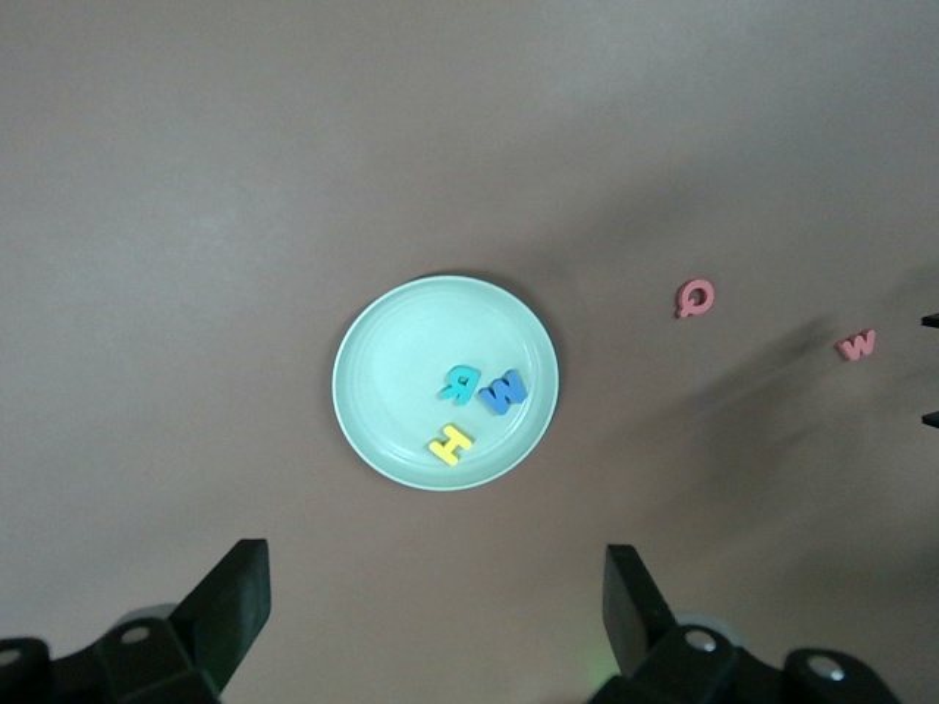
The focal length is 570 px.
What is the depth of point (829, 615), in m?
0.668
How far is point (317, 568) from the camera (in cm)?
56.1
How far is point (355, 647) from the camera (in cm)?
59.3
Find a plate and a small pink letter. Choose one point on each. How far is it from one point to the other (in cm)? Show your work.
Plate: at (413, 355), depth: about 51.2 cm
Small pink letter: at (693, 304), depth: about 53.0 cm
Gap in the image plane: about 26.4 cm
Depth gap = 53.0 - 51.2 = 1.8 cm
Total distance = sqrt(gap in the image plane^2 + depth gap^2) = sqrt(26.4^2 + 1.8^2) = 26.5 cm
